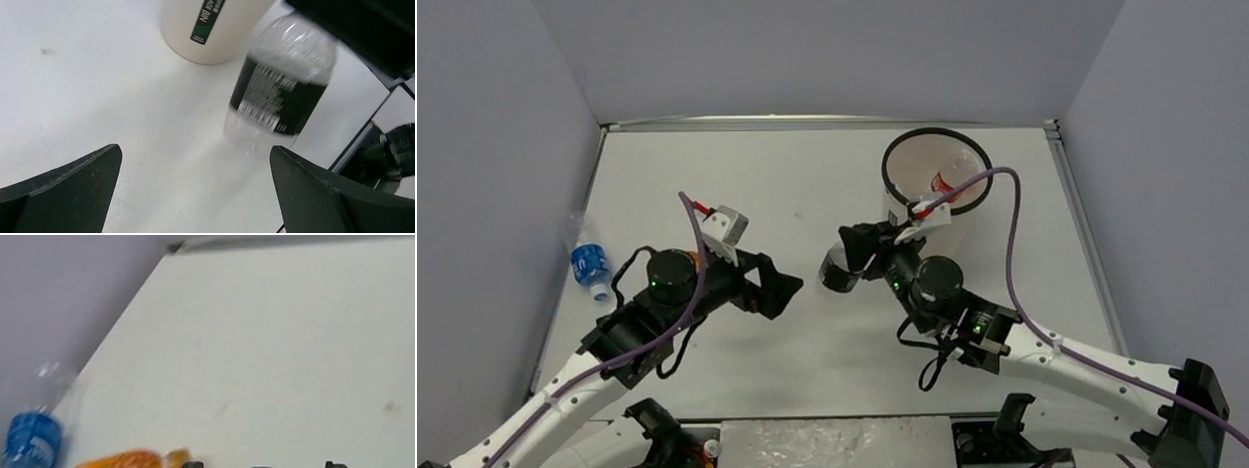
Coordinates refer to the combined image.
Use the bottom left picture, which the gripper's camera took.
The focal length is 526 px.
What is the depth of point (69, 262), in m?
0.770
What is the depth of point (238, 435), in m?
0.559
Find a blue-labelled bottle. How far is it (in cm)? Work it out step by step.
Pixel: (34, 440)
Edge pixels: (15, 415), (64, 427)
Span in the image = √((64 - 15)² + (427 - 415)²) = 50 px
Real span ≈ 5.9 cm
Depth = focal length · real span / span in the image = 526 · 5.9 / 50 = 62.1 cm
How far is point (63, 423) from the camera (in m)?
0.705
